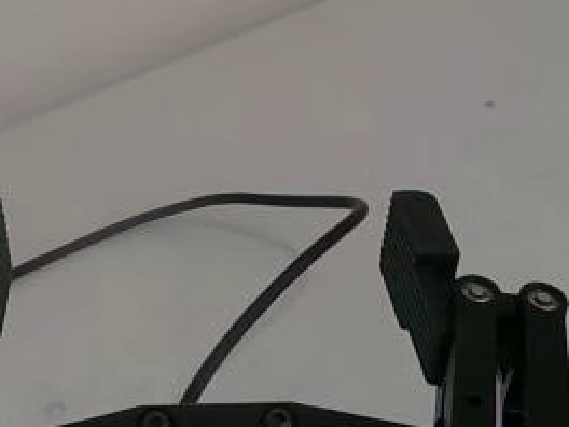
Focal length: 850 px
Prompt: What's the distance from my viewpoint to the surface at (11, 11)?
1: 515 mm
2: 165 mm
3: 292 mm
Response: 1

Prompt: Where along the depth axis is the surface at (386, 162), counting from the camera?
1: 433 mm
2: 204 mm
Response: 1

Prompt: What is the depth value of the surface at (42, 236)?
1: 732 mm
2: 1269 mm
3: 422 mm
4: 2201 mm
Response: 3

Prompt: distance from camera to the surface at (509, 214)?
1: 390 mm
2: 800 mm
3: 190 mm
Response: 1

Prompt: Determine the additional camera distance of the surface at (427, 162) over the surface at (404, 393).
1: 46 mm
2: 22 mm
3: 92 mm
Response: 3

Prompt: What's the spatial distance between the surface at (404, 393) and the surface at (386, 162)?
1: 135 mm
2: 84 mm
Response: 1

